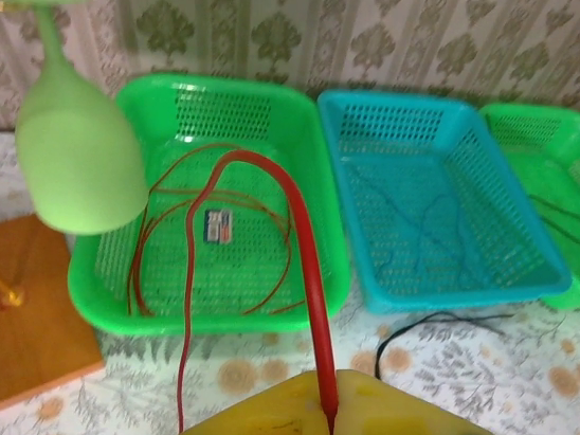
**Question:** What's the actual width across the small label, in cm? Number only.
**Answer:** 3.4

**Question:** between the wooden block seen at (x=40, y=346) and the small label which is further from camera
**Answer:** small label

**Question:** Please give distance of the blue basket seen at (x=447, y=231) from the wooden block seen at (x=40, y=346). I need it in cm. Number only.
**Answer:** 53.1

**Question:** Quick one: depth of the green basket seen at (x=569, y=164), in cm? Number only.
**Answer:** 76.9

